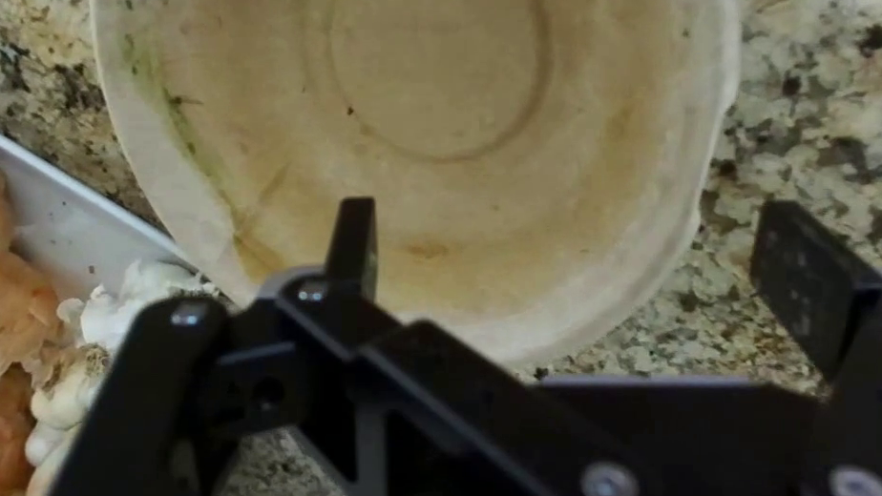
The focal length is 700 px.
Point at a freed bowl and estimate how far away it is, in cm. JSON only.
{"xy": [418, 10], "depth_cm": 26.3}
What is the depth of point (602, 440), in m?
0.075
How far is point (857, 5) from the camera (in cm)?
23.2
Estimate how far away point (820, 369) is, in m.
0.136
